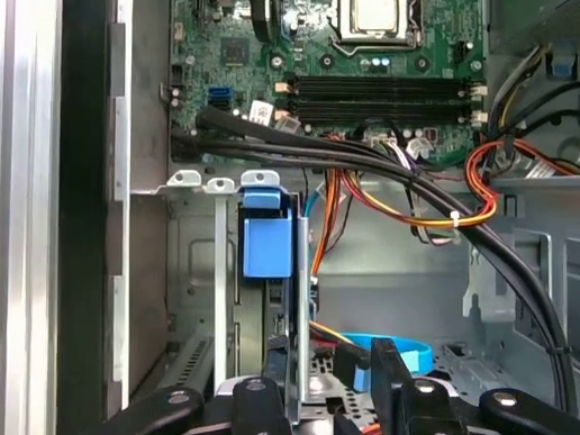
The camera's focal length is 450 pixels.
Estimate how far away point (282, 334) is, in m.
0.206
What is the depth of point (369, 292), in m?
0.360
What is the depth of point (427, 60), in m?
0.351
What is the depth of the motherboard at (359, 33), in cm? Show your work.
Physical span ≈ 24.4 cm
Edges: (172, 33), (482, 33)
Span in the image = 482 - 172 = 310 px
Depth = focal length × physical span / span in the image = 450 × 24.4 / 310 = 35.4 cm
